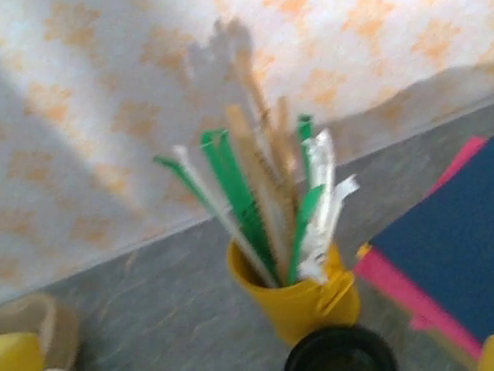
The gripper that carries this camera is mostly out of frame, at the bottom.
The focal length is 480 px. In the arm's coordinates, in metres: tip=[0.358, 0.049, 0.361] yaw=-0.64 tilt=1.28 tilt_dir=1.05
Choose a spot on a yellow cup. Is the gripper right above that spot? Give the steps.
Yellow cup: at (293, 305)
Where the gripper would land: below the picture
Offset right in the picture ≈ -0.071 m
Offset up in the picture ≈ 0.168 m
Picture right, in the arm's axes = (cos(yaw), sin(yaw)) = (cos(-0.64), sin(-0.64)) = (0.802, -0.597)
Picture up, in the arm's axes = (-sin(yaw), cos(yaw)) = (0.597, 0.802)
Move = offset right * picture right + offset up * picture up = -0.071 * (0.802, -0.597) + 0.168 * (0.597, 0.802) = (0.043, 0.177) m
Target = tip + move = (0.358, 0.049) + (0.043, 0.177) = (0.401, 0.226) m
Length of the move = sqrt(0.043^2 + 0.177^2) = 0.182 m
Lined up (within 0.02 m)? 0.182 >= 0.02, so no
